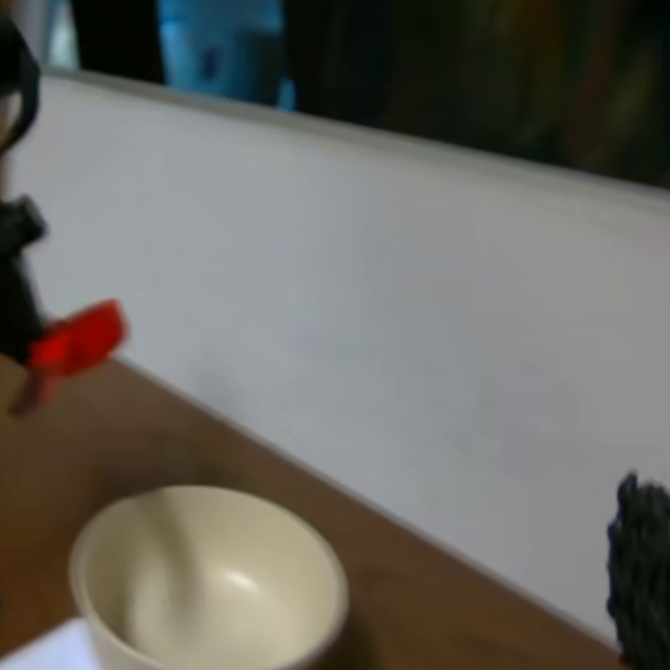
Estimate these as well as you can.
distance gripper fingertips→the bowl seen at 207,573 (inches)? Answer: roughly 15.6 in
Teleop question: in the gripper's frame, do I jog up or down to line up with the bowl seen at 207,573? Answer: down
